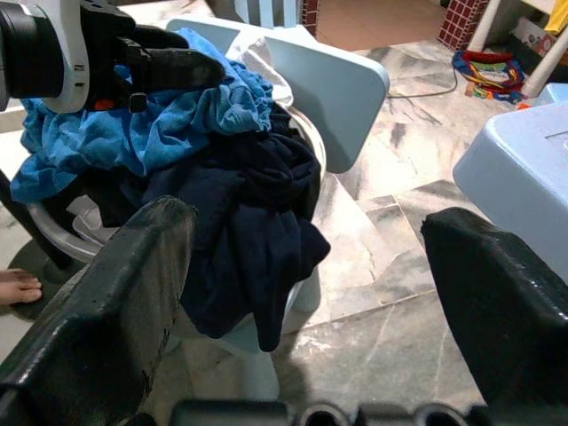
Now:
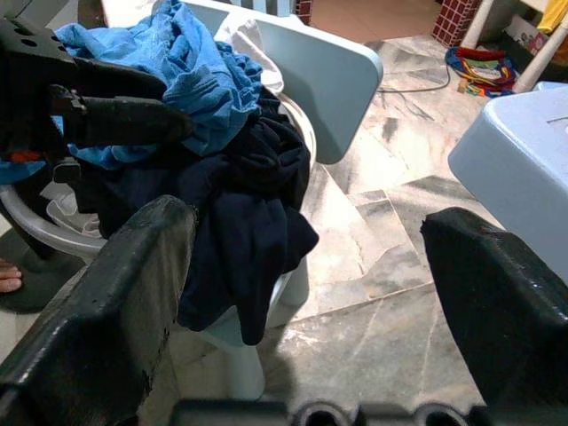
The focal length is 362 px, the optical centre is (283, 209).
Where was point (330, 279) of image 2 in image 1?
[341, 285]
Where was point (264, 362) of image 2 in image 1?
[278, 368]
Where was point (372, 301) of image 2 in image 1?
[383, 306]
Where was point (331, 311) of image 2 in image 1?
[343, 317]
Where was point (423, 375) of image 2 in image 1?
[437, 381]
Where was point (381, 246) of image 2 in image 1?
[391, 251]
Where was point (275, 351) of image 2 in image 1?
[289, 358]
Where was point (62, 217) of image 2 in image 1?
[88, 232]
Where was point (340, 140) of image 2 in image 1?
[349, 150]
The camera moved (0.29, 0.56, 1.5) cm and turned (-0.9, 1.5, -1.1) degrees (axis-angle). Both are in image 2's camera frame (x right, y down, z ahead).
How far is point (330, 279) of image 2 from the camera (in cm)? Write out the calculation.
Same point in image 1: (341, 285)
Lens distortion: small
Corrected for the turn = (341, 285) rotated by (0.9, -1.5, 1.1) degrees = (330, 280)
Parallax in y = 280 − 279 = 1 px, too small to triangulate
Estimated depth ≈ 99.5 cm
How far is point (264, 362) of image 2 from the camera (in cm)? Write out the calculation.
Same point in image 1: (278, 368)
Lens distortion: small
Corrected for the turn = (278, 368) rotated by (0.9, -1.5, 1.1) degrees = (266, 361)
Parallax in x = 266 − 264 = 2 px, too small to triangulate
Estimated depth ≈ 84.2 cm
